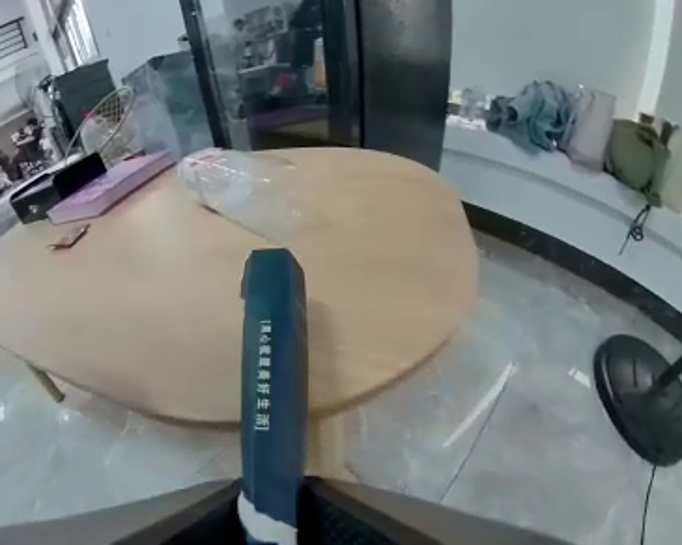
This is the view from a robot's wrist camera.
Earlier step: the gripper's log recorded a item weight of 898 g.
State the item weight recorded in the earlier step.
898 g
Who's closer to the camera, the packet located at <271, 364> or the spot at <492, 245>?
Looking at the packet located at <271, 364> and the spot at <492, 245>, what sits nearer the lens is the packet located at <271, 364>.
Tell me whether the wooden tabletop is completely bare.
No, there are several things on the tabletop.
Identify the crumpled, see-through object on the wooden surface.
It is a clear plastic bag.
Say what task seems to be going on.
Moving a dark blue packaged item
